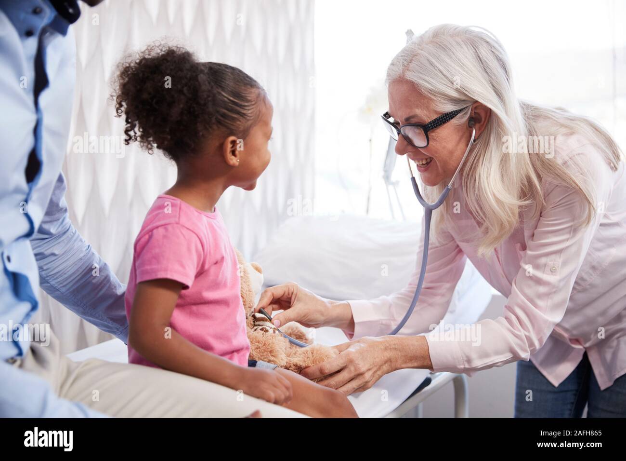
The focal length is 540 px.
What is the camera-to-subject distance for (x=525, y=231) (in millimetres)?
1360

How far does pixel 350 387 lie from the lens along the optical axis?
1.21m

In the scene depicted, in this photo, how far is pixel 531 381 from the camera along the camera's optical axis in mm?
1647

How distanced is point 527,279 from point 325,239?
3.76 ft

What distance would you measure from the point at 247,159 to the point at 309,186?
182cm

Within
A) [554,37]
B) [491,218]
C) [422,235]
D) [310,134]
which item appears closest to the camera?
[491,218]

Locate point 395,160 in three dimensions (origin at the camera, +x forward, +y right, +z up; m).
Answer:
(2.49, 0.38, 0.32)

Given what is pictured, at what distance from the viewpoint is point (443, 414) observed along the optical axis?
112 inches

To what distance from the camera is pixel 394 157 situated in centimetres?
246

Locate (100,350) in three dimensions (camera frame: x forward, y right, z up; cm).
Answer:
(165, -65, -37)

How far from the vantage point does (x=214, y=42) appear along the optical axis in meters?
2.19

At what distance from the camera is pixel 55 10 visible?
835mm

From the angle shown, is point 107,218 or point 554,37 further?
point 554,37

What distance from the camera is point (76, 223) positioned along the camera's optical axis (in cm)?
174

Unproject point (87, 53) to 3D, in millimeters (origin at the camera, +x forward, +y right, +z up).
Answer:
(1698, -715, 560)

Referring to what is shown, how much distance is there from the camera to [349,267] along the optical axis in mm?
2211

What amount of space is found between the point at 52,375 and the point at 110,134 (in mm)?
1090

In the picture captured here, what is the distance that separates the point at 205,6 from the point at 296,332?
4.54 feet

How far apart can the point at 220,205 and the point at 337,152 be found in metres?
0.87

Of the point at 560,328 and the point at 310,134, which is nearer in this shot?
the point at 560,328

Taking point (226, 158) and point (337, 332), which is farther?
point (337, 332)

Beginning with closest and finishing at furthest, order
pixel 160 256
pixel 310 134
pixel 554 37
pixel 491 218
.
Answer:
pixel 160 256, pixel 491 218, pixel 554 37, pixel 310 134
